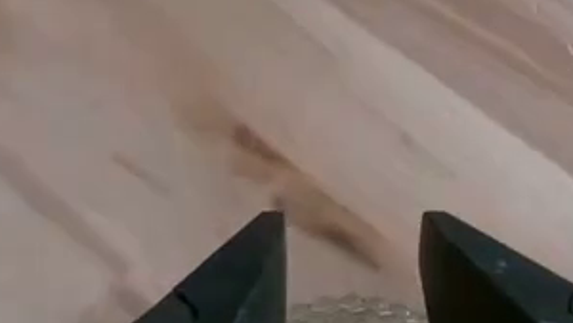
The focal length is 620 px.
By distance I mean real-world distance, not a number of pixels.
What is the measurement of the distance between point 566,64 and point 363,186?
0.236ft

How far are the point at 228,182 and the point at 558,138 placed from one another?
0.092 meters

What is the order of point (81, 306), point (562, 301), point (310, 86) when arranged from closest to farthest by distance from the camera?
point (562, 301) → point (81, 306) → point (310, 86)

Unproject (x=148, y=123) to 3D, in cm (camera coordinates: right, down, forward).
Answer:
(-3.7, -1.1, 16.9)

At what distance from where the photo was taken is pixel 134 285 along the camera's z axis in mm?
154

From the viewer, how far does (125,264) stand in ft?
0.511

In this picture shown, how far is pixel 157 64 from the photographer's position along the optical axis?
0.573 feet

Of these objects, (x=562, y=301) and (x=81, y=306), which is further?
(x=81, y=306)

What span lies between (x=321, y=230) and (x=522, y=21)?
0.088 metres

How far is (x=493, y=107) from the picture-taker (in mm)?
172

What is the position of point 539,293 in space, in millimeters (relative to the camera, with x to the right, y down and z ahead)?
(30, 16, 73)

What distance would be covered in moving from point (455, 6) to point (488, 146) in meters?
0.045

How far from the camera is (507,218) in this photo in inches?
6.33

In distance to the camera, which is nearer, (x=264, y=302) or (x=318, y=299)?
(x=264, y=302)

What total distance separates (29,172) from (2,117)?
0.060 feet

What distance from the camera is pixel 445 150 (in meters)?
0.167

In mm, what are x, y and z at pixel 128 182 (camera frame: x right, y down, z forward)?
(-41, 5, 163)

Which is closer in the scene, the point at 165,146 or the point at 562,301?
the point at 562,301

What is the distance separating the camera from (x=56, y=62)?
0.174 m

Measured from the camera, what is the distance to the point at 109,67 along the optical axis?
0.174 meters

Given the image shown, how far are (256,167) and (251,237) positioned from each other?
0.236 ft

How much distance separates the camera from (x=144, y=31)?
0.178m

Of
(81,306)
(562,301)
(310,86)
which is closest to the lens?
(562,301)
